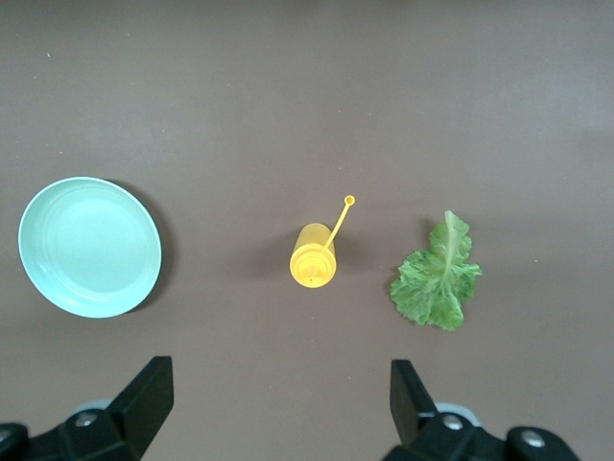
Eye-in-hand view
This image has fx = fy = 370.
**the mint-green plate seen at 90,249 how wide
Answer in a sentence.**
The width across the mint-green plate seen at 90,249 works out to 19.6 centimetres.

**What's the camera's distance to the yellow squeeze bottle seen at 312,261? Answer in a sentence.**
The camera is separated from the yellow squeeze bottle seen at 312,261 by 37.0 centimetres.

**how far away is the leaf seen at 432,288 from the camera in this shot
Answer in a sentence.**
The leaf seen at 432,288 is at a depth of 50.9 centimetres.

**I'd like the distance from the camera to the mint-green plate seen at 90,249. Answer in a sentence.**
The mint-green plate seen at 90,249 is at a depth of 52.7 centimetres.

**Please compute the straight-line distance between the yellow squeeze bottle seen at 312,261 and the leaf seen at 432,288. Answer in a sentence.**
The yellow squeeze bottle seen at 312,261 and the leaf seen at 432,288 sit about 22.2 centimetres from each other.

